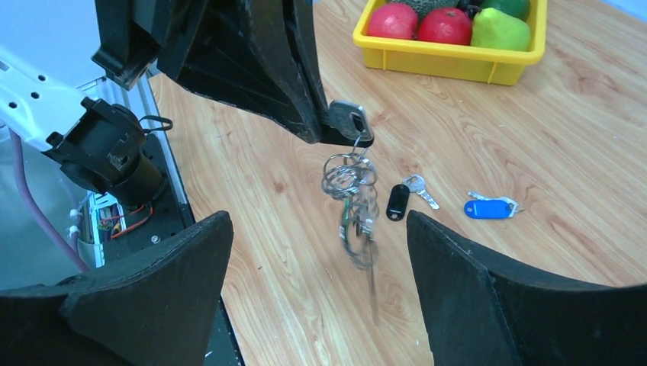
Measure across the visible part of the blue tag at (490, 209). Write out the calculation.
Real span ≈ 5.0 cm
Edge pixels: (464, 209), (511, 209)
Span in the image = 511 - 464 = 47 px
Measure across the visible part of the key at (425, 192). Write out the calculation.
Real span ≈ 5.2 cm
Edge pixels: (409, 177), (440, 207)
Span in the image = √((440 - 409)² + (207 - 177)²) = 43 px
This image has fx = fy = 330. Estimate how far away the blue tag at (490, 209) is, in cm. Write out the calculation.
Depth = focal length · real span / span in the image = 330 · 5.0 / 47 = 35.1 cm
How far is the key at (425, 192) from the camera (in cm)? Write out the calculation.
Depth = focal length · real span / span in the image = 330 · 5.2 / 43 = 39.9 cm
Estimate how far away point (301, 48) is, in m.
0.134
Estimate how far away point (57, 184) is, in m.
0.486
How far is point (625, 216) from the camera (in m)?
0.345
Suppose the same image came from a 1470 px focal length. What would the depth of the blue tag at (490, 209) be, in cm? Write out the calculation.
Depth = focal length · real span / span in the image = 1470 · 5.0 / 47 = 156.4 cm
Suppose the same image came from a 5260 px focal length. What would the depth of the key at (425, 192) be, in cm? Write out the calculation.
Depth = focal length · real span / span in the image = 5260 · 5.2 / 43 = 636.1 cm
